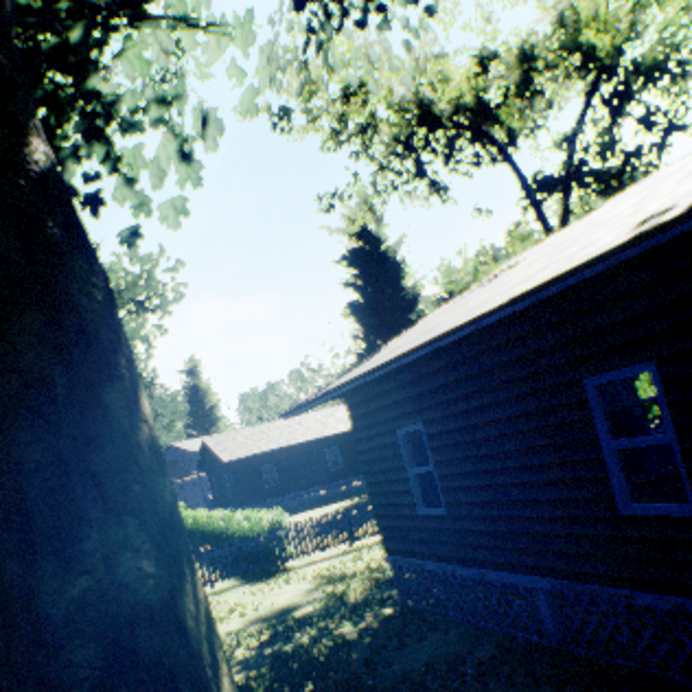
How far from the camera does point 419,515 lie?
41.5ft

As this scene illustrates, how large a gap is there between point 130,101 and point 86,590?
32.0 ft

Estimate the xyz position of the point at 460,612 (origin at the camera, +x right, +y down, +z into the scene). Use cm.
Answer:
(199, 471, 1208)

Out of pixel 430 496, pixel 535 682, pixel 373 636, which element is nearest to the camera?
pixel 535 682

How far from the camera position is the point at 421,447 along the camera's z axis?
1505 cm

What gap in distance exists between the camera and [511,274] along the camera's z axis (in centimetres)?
1113

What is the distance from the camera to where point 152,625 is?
303 cm

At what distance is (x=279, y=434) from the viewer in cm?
5125

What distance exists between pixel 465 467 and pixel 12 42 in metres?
8.65

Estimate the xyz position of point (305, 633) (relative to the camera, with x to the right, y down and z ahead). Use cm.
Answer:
(-83, 587, 1356)

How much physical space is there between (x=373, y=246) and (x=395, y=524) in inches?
1478

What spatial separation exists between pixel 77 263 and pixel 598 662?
8.24m

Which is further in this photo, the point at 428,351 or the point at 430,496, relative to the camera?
the point at 430,496

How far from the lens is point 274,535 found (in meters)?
22.9

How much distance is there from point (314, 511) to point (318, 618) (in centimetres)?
2899

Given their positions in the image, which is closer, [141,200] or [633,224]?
[633,224]

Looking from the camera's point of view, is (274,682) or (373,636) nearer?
(274,682)

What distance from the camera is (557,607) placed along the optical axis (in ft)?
31.8

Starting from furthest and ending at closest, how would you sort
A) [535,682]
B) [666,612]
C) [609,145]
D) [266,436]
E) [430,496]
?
1. [266,436]
2. [609,145]
3. [430,496]
4. [535,682]
5. [666,612]

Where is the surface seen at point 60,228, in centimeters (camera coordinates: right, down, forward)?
(-152, -60, 366)

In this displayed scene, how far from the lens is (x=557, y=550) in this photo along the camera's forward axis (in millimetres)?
9252

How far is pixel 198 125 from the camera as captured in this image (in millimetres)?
12473

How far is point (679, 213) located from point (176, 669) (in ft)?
14.7
